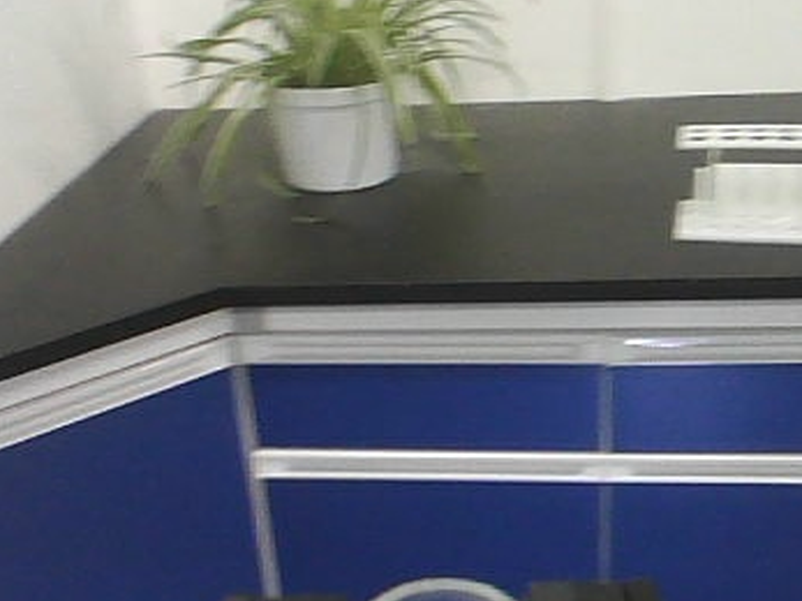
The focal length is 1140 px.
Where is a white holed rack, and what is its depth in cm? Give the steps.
Location: (759, 204)
Edges: (791, 241), (794, 125)
Size in the image = sqrt((794 - 791)**2 + (241 - 125)**2) = 116 px
Physical size ~ 11.8 cm
Distance = focal length * physical size / size in the image = 1140 * 11.8 / 116 = 116.0 cm
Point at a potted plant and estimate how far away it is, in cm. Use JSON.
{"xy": [352, 49], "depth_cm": 131.1}
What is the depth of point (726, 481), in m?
1.227
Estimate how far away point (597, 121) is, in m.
1.621
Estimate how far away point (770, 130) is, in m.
1.182
